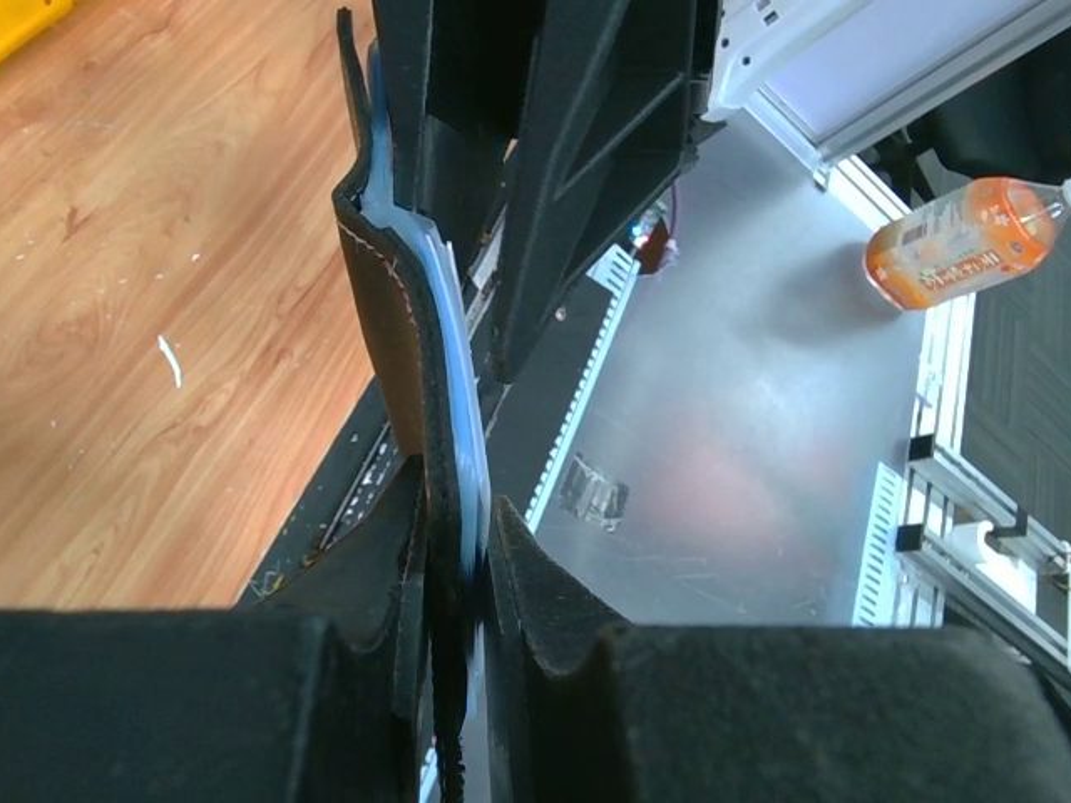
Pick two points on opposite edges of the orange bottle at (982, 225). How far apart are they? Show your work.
Actual size ≈ 10.1 cm
Edge pixels: (963, 188), (1008, 277)
Apparent size = √((1008 - 963)² + (277 - 188)²) = 100 px
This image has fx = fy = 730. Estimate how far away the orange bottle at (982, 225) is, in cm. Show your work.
Distance = focal length × actual size / apparent size = 730 × 10.1 / 100 = 73.7 cm
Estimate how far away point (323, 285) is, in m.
0.494
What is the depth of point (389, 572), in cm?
9.6
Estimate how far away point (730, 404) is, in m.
0.653
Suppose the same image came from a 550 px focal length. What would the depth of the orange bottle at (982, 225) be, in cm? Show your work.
Distance = focal length × actual size / apparent size = 550 × 10.1 / 100 = 55.5 cm
